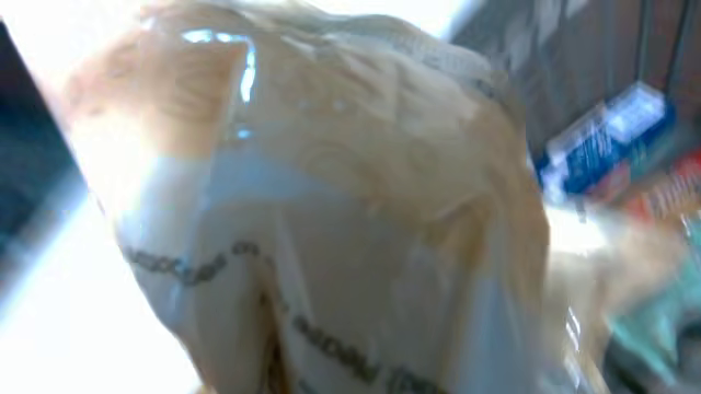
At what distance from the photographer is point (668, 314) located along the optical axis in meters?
0.307

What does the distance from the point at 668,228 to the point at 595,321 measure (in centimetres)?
11.4

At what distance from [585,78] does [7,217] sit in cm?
73.6

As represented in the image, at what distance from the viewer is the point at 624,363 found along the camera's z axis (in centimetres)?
31.9

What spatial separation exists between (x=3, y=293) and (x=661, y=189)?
2.543 feet

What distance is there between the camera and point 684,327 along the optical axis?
0.302 metres

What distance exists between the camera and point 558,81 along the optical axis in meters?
0.408

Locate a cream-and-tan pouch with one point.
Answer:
[328, 208]

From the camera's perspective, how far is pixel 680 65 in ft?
1.220

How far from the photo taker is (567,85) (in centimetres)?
41.8

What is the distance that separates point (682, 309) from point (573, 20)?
288mm

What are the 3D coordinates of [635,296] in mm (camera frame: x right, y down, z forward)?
(262, 91, 325)

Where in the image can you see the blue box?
[608,138]

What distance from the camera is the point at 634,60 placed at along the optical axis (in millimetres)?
396

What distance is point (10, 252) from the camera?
1.482 feet

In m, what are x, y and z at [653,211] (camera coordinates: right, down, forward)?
(0.301, 0.014, 0.352)
